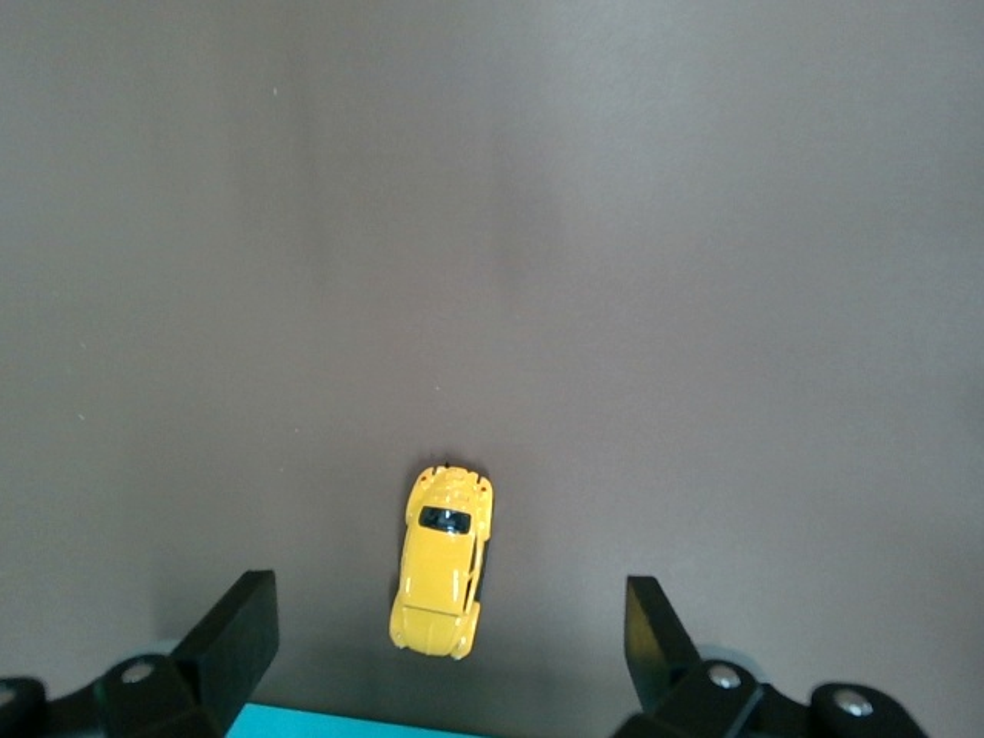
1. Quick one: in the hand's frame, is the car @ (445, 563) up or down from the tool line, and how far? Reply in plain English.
You'd move 2.1 inches down.
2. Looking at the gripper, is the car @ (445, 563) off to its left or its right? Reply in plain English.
Confirmed: left.
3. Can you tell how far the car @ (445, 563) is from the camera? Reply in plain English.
Its depth is about 12.0 inches.
